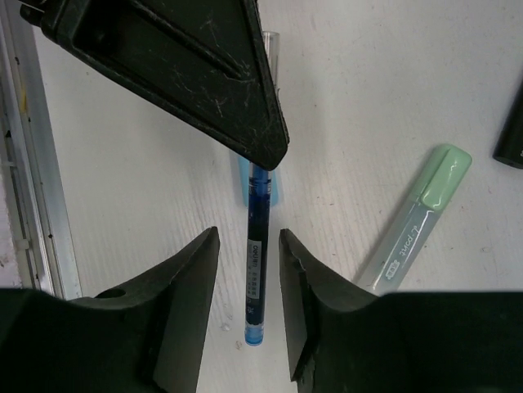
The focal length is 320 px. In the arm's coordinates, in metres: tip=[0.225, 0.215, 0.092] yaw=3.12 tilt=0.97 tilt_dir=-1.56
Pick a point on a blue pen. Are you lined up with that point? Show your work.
Blue pen: at (260, 184)
Going straight down, the gripper lands at: (248, 237)
Gap right in the image ≈ 0.007 m
Gap up in the image ≈ 0.023 m
Image right, in the arm's axes = (cos(yaw), sin(yaw)) = (cos(3.12), sin(3.12)) = (-1.000, 0.022)
Image up, in the arm's axes = (-sin(yaw), cos(yaw)) = (-0.022, -1.000)
Move = gap right * image right + gap up * image up = 0.007 * (-1.000, 0.022) + 0.023 * (-0.022, -1.000) = (-0.008, -0.023) m
New position = tip + move = (0.225, 0.215) + (-0.008, -0.023) = (0.217, 0.192) m
Distance to move = sqrt((-0.008)^2 + (-0.023)^2) = 0.024 m
Lined up (within 0.02 m)? 0.024 >= 0.02, so no
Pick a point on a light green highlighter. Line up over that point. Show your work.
Light green highlighter: at (444, 172)
Going straight down, the gripper lands at: (248, 237)
Gap right in the image ≈ 0.120 m
Gap up in the image ≈ 0.041 m
Image right, in the arm's axes = (cos(yaw), sin(yaw)) = (cos(3.12), sin(3.12)) = (-1.000, 0.022)
Image up, in the arm's axes = (-sin(yaw), cos(yaw)) = (-0.022, -1.000)
Move = gap right * image right + gap up * image up = 0.120 * (-1.000, 0.022) + 0.041 * (-0.022, -1.000) = (-0.121, -0.038) m
New position = tip + move = (0.225, 0.215) + (-0.121, -0.038) = (0.104, 0.177) m
Distance to move = sqrt((-0.121)^2 + (-0.038)^2) = 0.127 m
Lined up before the move (within 0.02 m)? 0.127 >= 0.02, so no
